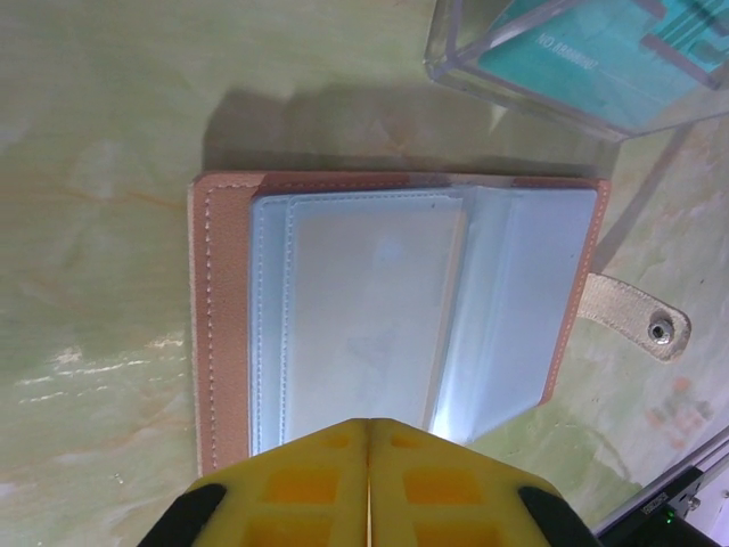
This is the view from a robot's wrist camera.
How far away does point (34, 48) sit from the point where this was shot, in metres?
Point (34, 48) sits about 0.076 m away.
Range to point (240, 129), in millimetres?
The camera is 99 mm from point (240, 129).
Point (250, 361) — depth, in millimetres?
The camera is 112 mm from point (250, 361).
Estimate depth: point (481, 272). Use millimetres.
Point (481, 272) sits about 142 mm away.
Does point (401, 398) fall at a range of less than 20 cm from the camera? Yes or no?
yes
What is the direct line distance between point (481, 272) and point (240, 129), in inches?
About 3.3 in apart.
